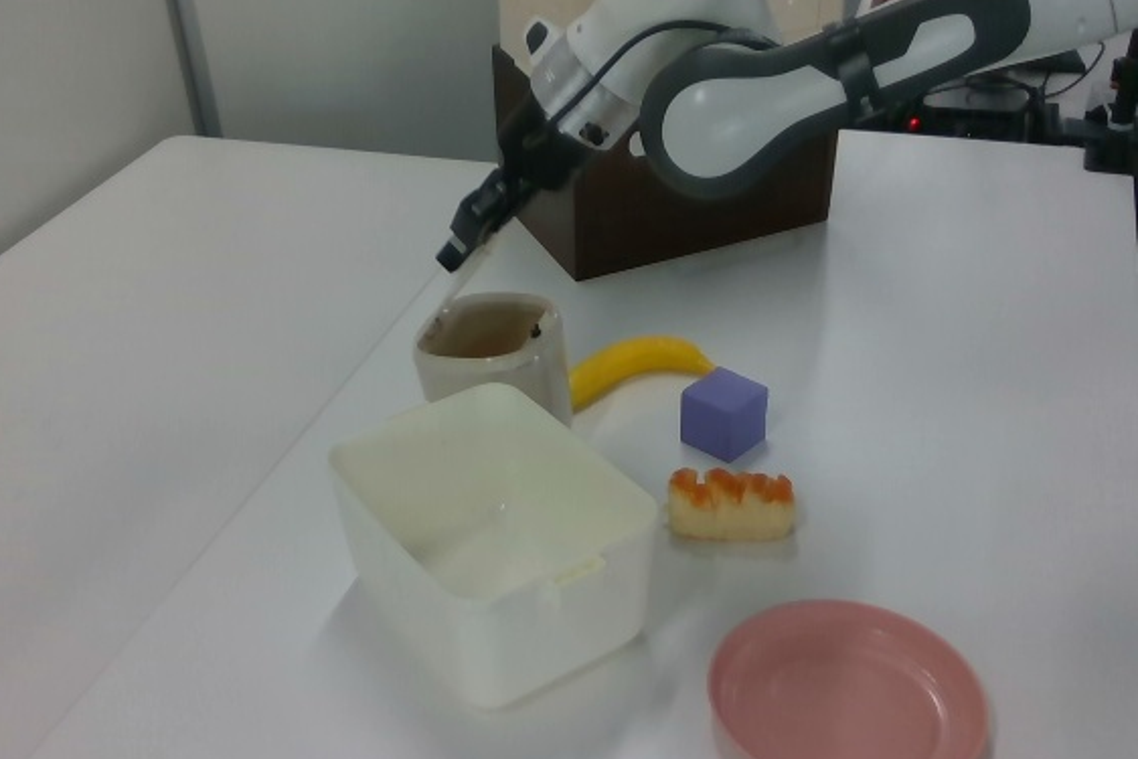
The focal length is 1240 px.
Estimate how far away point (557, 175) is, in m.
1.01
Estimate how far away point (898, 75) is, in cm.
81.8
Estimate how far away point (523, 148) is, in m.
1.00
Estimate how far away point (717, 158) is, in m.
0.86
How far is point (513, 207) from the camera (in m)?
1.04
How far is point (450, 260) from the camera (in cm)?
109.8
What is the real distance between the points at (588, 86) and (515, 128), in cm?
8.0
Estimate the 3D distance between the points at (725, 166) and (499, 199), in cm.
22.6
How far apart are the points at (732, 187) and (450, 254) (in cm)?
29.8
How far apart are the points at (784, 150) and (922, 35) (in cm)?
11.3
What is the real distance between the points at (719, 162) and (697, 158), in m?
0.02
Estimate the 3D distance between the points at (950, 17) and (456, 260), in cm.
45.4
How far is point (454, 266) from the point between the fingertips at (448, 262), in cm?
1.2
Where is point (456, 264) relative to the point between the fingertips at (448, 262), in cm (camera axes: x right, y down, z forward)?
0.8, 0.4, -1.2
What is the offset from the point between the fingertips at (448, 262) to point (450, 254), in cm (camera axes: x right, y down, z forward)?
0.3, -0.4, -2.1
